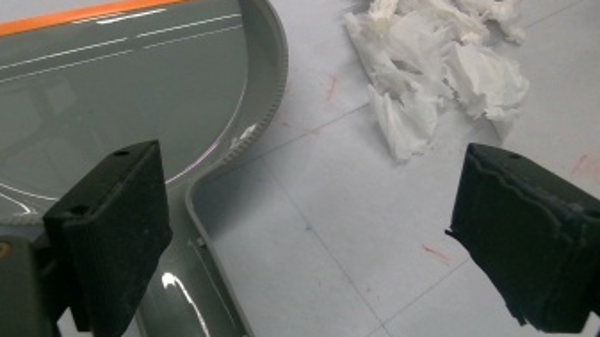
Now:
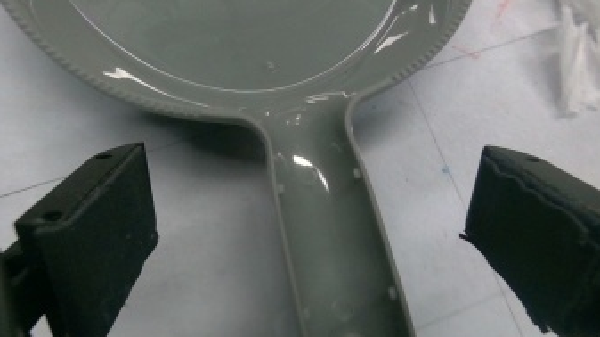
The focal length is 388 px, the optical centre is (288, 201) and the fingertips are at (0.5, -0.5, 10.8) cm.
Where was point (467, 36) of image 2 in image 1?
[306, 118]
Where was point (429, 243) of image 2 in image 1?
[306, 294]
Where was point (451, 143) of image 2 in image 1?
[309, 204]
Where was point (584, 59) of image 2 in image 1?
[399, 119]
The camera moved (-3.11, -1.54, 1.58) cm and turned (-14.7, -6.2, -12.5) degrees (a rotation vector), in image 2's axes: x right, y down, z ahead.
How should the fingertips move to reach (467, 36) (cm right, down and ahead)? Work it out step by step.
Match in image 1: (306, 118)
Lens distortion: small
Without the rotation = (306, 118) rotated by (14.7, 6.2, 12.5) degrees = (383, 16)
Disparity in x = 383 − 467 = -84 px
Pixels from centre = 383 − 288 = 95 px
Depth = (focal length × move right − pixels from centre × move ahead) ÷ disparity = (388 × (-3.11) − 95 × 1.58) ÷ (-84) = (-1206.68 − 150.1) ÷ (-84) = -1356.78 ÷ (-84) = 16.2 cm
Right of the camera = (x − centre x) × depth ÷ focal length = (467 − 288) × 16.2 ÷ 388 = 7.5 cm
Down from the camera = (y − centre y) × depth ÷ focal length = (36 − 201) × 16.2 ÷ 388 = -6.9 cm
From the fingertips = (right, down, depth) − fingertips = (7.5, -6.9, 16.2) − (0.5, -0.5, 10.8) = (7.0, -6.4, 5.4) cm
If I closed now, would that point be between the fingertips? no
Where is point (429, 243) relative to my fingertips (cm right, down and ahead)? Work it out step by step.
Match in image 1: (306, 294)
Lens distortion: small
Without the rotation = (306, 294) rotated by (14.7, 6.2, 12.5) degrees = (338, 200)
Disparity in x = 338 − 429 = -91 px
Pixels from centre = 338 − 288 = 50 px
Depth = (focal length × move right − pixels from centre × move ahead) ÷ disparity = (388 × (-3.11) − 50 × 1.58) ÷ (-91) = (-1206.68 − 79) ÷ (-91) = -1285.68 ÷ (-91) = 14.1 cm
Right of the camera = (x − centre x) × depth ÷ focal length = (429 − 288) × 14.1 ÷ 388 = 5.1 cm
Down from the camera = (y − centre y) × depth ÷ focal length = (243 − 201) × 14.1 ÷ 388 = 1.5 cm
From the fingertips = (right, down, depth) − fingertips = (5.1, 1.5, 14.1) − (0.5, -0.5, 10.8) = (4.6, 2.0, 3.3) cm
If I closed now, would that point be between the fingertips? no
